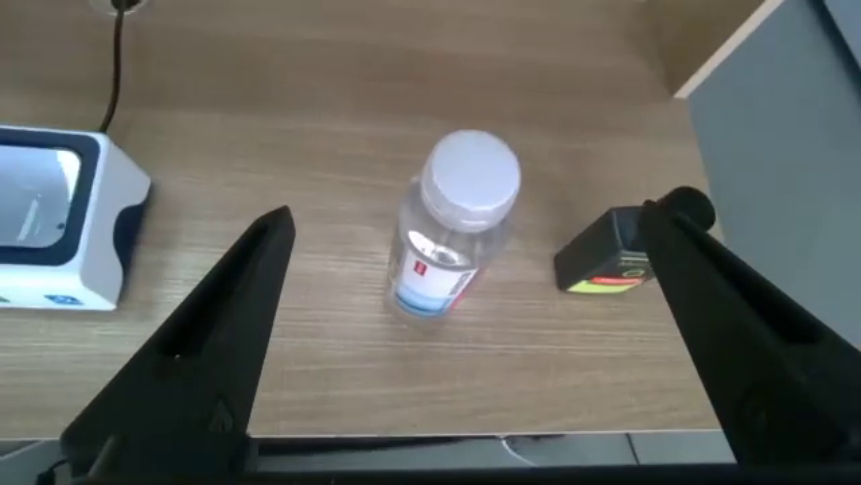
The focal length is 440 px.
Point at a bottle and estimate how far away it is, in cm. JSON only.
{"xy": [459, 201], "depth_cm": 17.9}
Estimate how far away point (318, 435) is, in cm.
31.7
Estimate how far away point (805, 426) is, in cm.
6.7
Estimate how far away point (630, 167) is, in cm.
44.4
